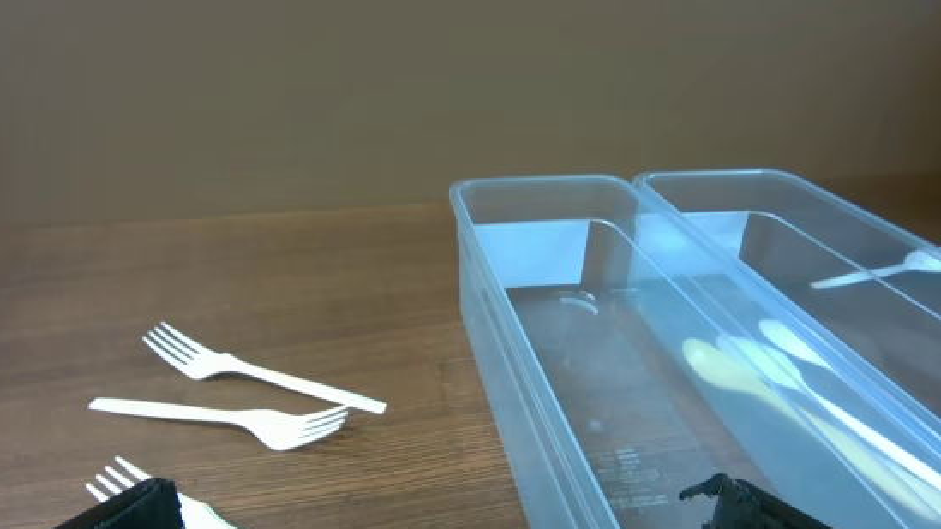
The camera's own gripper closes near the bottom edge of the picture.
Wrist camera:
What is the separation between the fingertips and the white spoon at column 919, row 262? Reply in plain English.
Distance is 364 mm.
